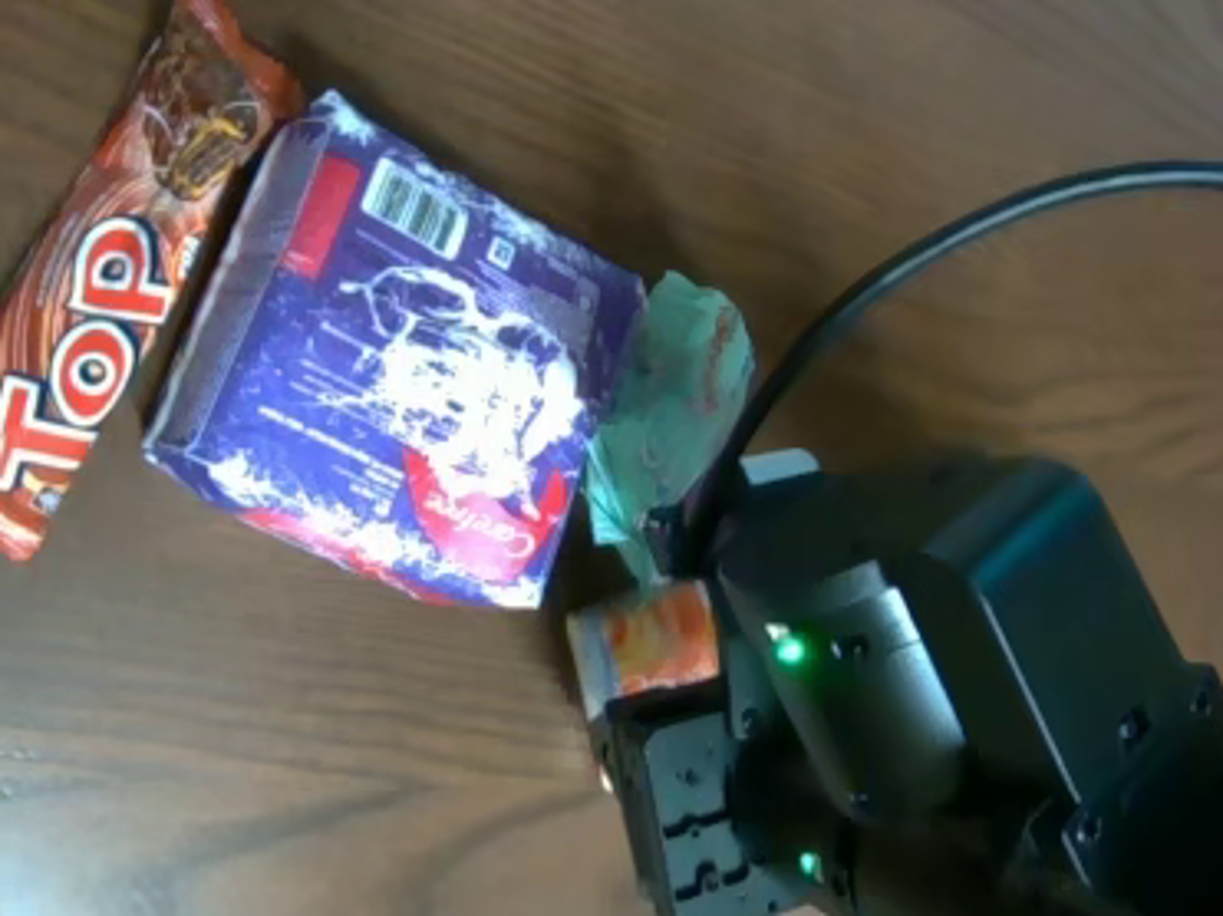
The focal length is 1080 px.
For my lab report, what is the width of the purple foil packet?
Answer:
127mm
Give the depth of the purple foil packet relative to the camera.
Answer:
318mm
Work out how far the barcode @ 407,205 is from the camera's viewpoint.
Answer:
317mm
